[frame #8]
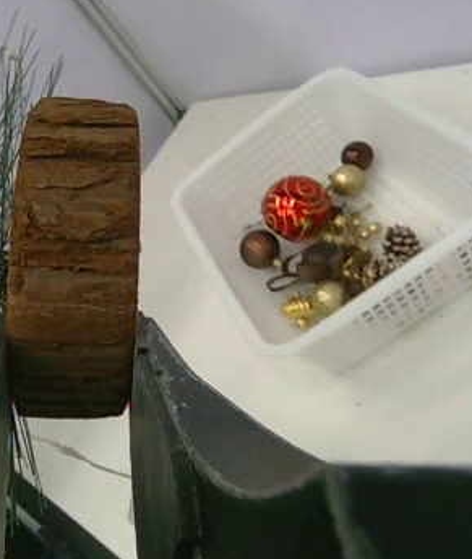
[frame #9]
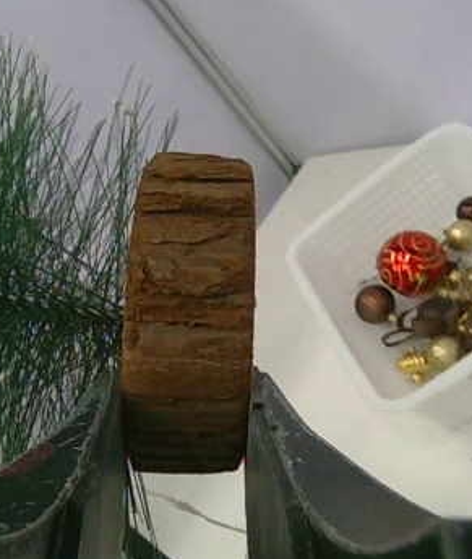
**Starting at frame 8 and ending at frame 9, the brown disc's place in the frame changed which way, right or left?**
Right

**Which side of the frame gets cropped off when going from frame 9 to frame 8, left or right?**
Left

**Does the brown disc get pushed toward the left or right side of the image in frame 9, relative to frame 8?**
Right

